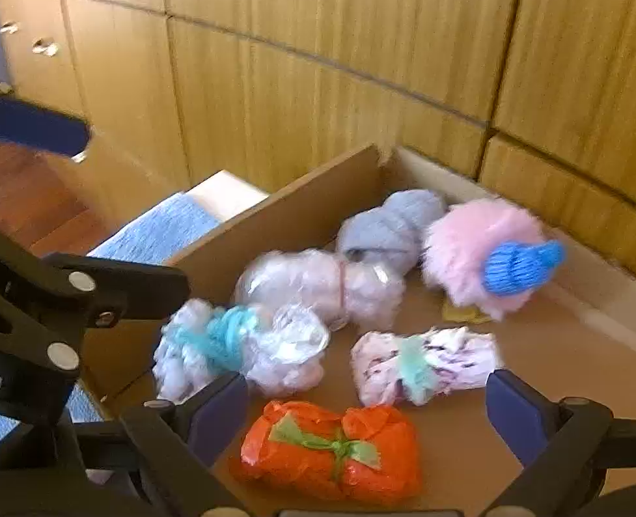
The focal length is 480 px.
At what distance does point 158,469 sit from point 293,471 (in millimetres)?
106

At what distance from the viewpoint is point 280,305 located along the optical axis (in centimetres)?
20.3

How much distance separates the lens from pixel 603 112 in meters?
0.179

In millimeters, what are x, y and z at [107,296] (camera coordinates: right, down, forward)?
(-68, 12, 144)

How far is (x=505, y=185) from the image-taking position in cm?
23.6

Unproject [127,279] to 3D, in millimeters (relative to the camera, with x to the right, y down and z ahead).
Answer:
(-63, 7, 150)

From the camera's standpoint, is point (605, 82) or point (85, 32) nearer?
point (605, 82)

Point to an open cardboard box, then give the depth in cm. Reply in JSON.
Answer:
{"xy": [298, 206], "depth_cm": 26.9}

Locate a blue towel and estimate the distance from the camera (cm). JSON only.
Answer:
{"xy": [155, 230], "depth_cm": 29.0}

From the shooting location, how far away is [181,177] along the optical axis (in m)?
0.487

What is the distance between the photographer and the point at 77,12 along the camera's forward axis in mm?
450

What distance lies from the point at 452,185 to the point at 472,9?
0.318ft

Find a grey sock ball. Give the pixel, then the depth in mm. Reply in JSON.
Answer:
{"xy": [390, 226], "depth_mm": 240}

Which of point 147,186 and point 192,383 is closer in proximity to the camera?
point 192,383

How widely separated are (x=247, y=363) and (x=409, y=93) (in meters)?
0.162

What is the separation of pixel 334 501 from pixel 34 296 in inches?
5.14

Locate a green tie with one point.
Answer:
(362, 452)

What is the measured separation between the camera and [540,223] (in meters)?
0.230

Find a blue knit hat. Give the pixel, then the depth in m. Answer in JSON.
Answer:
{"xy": [516, 268], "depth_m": 0.215}

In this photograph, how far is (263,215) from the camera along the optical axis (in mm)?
254

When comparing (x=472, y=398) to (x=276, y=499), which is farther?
(x=472, y=398)

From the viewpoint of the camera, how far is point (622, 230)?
0.660ft
